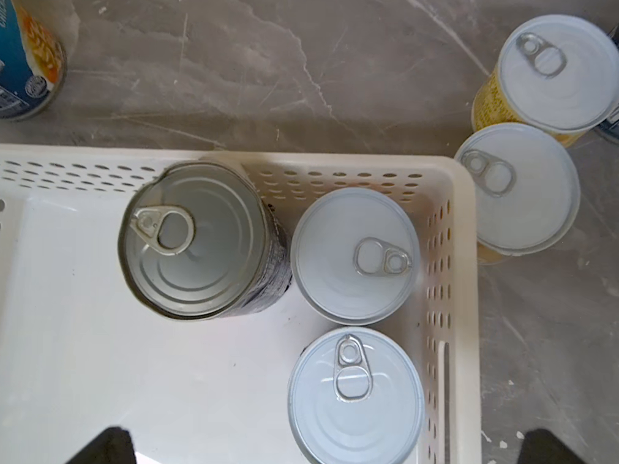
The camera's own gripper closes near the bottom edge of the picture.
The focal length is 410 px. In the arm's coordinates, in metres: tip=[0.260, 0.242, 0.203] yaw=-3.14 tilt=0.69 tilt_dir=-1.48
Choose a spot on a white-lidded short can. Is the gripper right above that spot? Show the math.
White-lidded short can: pixel (357, 392)
Going straight down, the gripper lands at: (336, 371)
Offset right in the picture ≈ 0.012 m
Offset up in the picture ≈ -0.010 m
Picture right, in the arm's axes = (cos(yaw), sin(yaw)) = (cos(-3.14), sin(-3.14)) = (-1.000, -0.002)
Picture up, in the arm's axes = (-sin(yaw), cos(yaw)) = (0.002, -1.000)
Move = offset right × picture right + offset up × picture up = 0.012 × (-1.000, -0.002) + (-0.010) × (0.002, -1.000) = (-0.012, 0.010) m
Target = tip + move = (0.260, 0.242) + (-0.012, 0.010) = (0.248, 0.252) m
Distance to move = √((-0.012)² + 0.010²) = 0.016 m
Lined up (within 0.02 m)? 0.016 < 0.02, so yes
